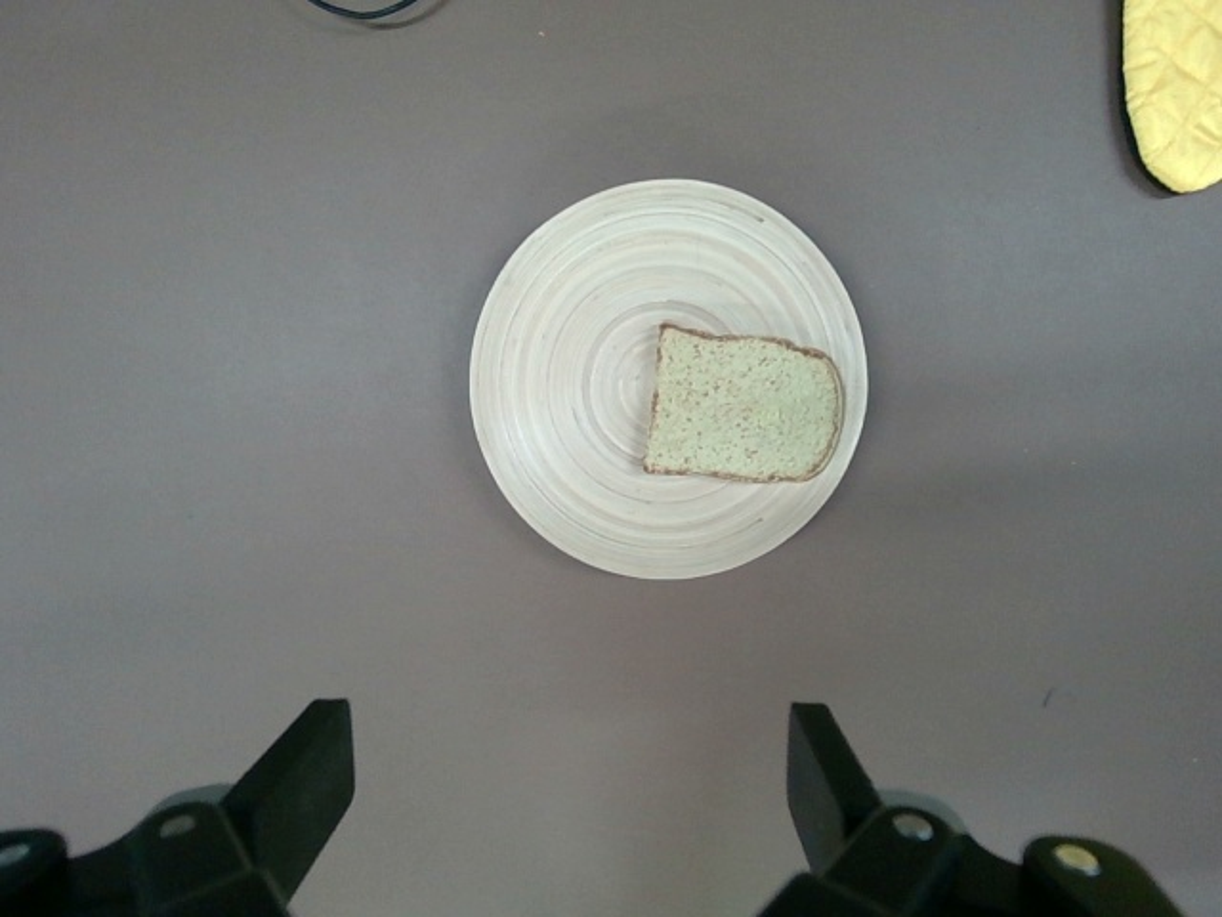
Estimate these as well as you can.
- the bread at 749,409 width estimate: 14.3 centimeters
- depth reading for the bread at 749,409: 56.8 centimeters
